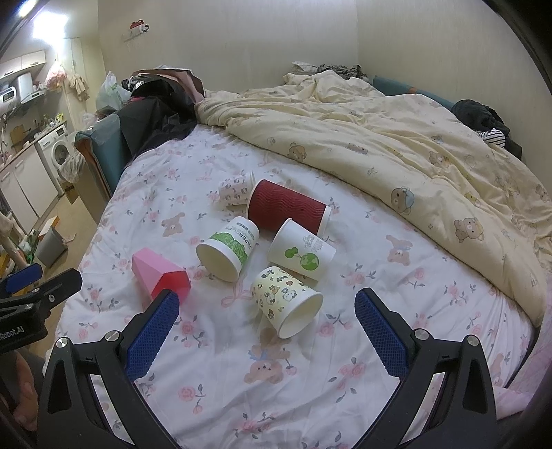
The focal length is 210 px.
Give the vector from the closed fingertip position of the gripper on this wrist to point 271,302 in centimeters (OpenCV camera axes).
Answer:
(0.3, 4.4, 10.0)

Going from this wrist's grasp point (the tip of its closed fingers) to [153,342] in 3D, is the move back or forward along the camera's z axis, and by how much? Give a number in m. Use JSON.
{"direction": "back", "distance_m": 0.054}

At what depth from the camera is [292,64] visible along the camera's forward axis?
4.042 feet

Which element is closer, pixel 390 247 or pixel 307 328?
pixel 307 328

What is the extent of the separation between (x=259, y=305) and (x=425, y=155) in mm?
569

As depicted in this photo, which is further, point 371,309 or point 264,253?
point 264,253

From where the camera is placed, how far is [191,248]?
1.176 ft

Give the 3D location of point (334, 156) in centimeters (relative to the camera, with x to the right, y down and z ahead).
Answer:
(15.2, -16.7, 44.8)

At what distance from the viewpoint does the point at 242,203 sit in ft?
1.39

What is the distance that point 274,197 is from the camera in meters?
0.34

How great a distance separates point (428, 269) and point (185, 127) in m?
1.03

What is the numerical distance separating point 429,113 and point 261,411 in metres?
0.93

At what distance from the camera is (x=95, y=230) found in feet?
3.73

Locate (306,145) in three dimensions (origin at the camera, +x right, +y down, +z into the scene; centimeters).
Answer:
(9.7, -21.0, 49.4)

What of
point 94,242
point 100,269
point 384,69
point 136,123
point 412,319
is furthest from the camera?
point 384,69

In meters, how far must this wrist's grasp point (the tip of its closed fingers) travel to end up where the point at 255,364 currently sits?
0.15

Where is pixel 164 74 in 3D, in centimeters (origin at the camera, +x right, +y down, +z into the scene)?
(-64.3, -96.1, 94.1)

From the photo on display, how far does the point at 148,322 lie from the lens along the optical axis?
7.6cm

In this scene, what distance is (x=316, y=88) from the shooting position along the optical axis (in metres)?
0.93

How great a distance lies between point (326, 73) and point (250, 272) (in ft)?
4.16

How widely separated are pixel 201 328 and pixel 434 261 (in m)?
0.38

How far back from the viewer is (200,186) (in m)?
0.50

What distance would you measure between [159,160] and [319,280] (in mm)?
603

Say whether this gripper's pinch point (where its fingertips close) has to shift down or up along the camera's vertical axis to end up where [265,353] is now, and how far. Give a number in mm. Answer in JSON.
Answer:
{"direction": "down", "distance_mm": 113}

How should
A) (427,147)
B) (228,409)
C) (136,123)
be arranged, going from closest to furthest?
(228,409) < (427,147) < (136,123)

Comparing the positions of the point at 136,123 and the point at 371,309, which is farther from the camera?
the point at 136,123

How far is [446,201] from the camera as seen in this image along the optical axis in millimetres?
303
